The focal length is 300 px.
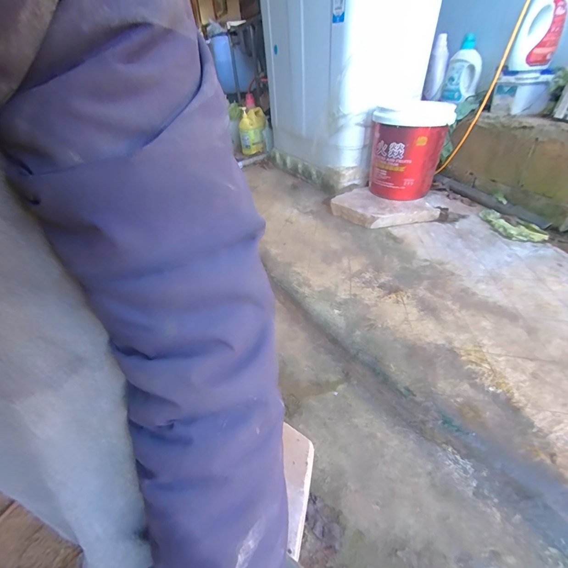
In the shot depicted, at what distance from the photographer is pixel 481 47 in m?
1.21

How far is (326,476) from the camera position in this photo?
52.3 cm

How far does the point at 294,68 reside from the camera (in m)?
1.33

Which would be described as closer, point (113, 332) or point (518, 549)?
point (113, 332)

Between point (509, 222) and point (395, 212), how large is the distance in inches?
16.09

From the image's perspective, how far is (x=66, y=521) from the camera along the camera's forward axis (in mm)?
188

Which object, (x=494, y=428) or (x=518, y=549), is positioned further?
(x=494, y=428)

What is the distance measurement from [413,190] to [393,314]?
25.57 inches

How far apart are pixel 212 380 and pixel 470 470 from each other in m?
0.57

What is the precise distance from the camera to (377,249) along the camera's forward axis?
1.05m

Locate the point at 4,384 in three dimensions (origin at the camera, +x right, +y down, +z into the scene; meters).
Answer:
(-0.133, 0.048, 0.144)

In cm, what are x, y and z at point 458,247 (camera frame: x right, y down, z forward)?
(58.8, -12.3, 102.2)

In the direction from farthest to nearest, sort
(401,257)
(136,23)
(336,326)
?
(401,257)
(336,326)
(136,23)

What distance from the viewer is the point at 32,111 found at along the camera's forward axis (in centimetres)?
11.4

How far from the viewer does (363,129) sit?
1230 millimetres

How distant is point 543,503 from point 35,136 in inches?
29.22

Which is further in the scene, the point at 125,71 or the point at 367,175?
the point at 367,175

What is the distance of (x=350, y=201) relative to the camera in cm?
122.3

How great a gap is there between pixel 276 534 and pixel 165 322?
0.546 feet

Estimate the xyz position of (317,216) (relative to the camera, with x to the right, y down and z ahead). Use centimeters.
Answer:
(13.7, -27.8, 124.7)

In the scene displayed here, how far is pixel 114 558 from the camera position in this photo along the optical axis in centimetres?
20.9

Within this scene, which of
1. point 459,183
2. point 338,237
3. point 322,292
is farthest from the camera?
point 459,183

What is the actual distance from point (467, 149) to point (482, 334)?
890mm
